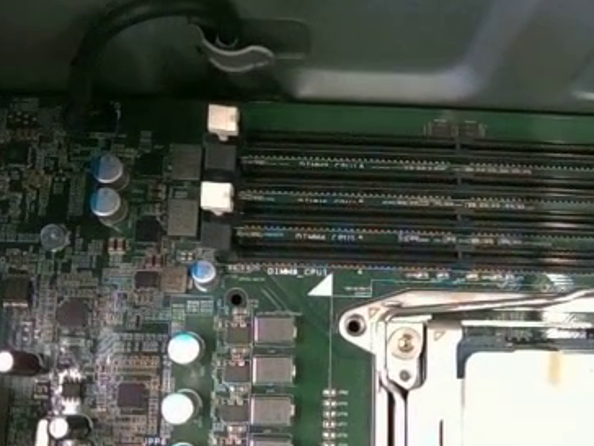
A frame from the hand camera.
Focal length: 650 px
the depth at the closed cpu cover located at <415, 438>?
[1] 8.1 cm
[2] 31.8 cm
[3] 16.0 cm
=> [3]
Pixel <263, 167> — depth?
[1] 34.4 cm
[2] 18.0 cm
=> [2]
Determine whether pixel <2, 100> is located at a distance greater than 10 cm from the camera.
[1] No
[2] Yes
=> [2]
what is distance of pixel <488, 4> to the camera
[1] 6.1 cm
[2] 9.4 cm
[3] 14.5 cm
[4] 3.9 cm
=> [3]
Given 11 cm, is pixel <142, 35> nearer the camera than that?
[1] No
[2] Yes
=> [1]
